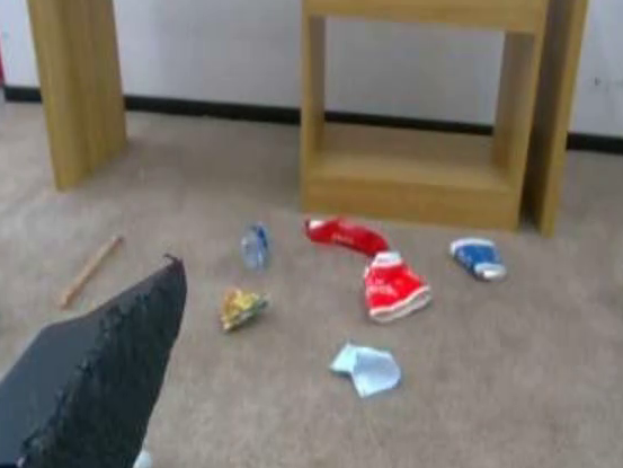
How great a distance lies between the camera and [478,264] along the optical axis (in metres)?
1.212

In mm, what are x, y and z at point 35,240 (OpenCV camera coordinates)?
(-652, 15, 1348)

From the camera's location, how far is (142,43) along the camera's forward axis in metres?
2.075

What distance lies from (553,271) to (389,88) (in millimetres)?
913

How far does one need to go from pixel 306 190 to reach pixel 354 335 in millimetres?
470

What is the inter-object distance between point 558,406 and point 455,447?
0.703 ft

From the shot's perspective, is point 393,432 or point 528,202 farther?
point 528,202

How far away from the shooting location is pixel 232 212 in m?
1.479

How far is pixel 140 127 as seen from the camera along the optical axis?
2002 millimetres

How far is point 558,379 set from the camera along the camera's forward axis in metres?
0.945

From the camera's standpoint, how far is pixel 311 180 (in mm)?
1439

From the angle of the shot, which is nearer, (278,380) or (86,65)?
(278,380)

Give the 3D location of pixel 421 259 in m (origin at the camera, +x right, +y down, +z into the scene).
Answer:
(0.267, 0.047, 1.279)

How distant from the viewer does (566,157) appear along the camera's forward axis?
1.853 m

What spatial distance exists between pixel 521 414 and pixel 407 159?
2.506 ft

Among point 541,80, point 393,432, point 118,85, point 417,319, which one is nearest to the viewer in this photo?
point 393,432

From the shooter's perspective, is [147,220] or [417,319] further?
[147,220]

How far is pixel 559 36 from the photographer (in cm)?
130.4

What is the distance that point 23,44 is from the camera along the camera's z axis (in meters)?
2.132

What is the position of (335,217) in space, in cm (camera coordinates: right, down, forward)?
(6.7, -3.2, 144.8)

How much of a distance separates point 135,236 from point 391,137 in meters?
0.779

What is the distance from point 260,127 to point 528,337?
124.6 cm

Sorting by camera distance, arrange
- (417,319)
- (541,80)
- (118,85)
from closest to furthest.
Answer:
(417,319) < (541,80) < (118,85)
